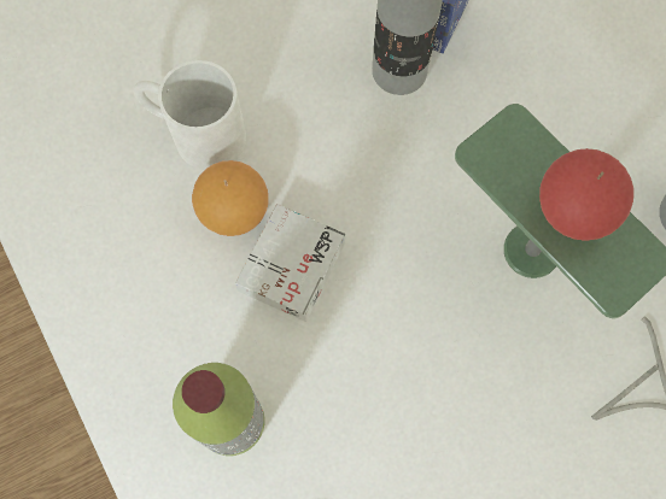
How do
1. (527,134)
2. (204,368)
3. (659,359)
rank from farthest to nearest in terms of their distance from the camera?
(659,359) → (527,134) → (204,368)

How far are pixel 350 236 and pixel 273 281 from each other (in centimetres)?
9.7

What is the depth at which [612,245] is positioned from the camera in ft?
2.409

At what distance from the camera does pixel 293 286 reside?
82.7 cm

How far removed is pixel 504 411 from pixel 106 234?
0.427 metres

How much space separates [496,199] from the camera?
29.44 inches

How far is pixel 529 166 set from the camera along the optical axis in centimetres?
75.7

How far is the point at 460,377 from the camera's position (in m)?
0.829

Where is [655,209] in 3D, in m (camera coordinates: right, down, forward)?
(0.334, -0.042, 0.883)

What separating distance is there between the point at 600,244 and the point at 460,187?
7.60 inches

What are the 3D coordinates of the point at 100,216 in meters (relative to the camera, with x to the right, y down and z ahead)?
(-0.232, -0.033, 0.880)

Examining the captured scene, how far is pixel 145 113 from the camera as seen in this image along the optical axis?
91.5cm

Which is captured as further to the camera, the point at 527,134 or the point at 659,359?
the point at 659,359

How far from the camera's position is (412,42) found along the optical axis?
0.824 m

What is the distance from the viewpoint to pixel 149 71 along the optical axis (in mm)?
930

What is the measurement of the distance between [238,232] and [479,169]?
23.9 cm

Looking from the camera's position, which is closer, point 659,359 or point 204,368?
point 204,368
